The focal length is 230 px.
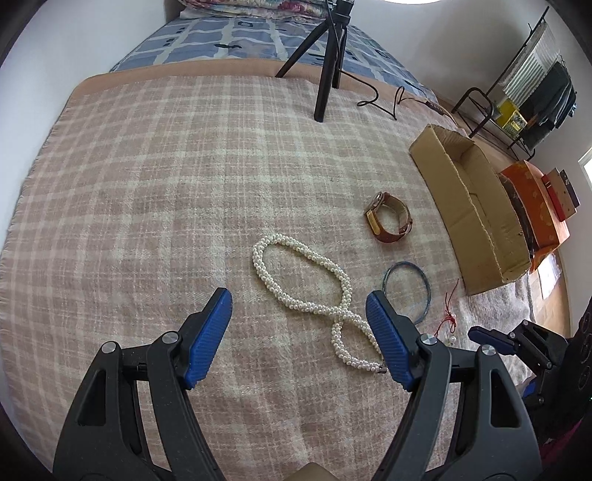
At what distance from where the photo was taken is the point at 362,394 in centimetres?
16.5

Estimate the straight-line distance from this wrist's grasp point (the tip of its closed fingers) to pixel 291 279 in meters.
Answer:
0.068

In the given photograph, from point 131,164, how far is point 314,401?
0.306m

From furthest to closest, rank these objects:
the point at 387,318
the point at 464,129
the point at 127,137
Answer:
the point at 464,129
the point at 127,137
the point at 387,318

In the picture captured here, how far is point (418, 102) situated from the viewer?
0.466 meters

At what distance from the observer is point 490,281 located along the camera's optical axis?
20.1 centimetres

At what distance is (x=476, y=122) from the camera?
63.98 inches

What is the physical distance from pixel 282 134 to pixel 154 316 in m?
0.250

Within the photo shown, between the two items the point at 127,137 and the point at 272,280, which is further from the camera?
the point at 127,137

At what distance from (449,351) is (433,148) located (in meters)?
0.305

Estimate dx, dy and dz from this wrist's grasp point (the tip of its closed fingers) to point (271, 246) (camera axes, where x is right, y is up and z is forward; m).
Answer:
(-0.023, 0.023, 0.076)

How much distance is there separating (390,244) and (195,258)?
200 mm

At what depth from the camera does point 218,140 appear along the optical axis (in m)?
0.246

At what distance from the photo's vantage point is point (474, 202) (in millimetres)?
329

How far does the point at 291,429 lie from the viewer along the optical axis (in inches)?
5.52

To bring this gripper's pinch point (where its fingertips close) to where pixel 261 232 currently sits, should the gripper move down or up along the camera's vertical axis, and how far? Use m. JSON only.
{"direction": "up", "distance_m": 0.036}

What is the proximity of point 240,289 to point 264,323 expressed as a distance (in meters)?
0.035

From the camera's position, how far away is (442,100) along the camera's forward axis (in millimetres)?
1548

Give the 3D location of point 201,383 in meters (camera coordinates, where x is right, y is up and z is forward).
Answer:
(-0.076, -0.119, 0.141)

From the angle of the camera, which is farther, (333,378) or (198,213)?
(198,213)

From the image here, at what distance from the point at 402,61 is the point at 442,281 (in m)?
1.856

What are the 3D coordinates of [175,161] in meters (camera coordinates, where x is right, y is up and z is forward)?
(-0.135, 0.081, 0.219)

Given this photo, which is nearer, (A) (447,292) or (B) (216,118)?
(A) (447,292)

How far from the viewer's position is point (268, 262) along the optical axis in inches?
7.85

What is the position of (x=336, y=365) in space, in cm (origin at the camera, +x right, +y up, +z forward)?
(3.5, -11.5, 17.3)

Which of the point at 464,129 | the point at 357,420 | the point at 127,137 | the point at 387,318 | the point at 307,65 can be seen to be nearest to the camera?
the point at 387,318

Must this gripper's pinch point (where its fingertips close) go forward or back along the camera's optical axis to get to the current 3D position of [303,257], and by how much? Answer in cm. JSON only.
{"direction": "forward", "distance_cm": 7.9}
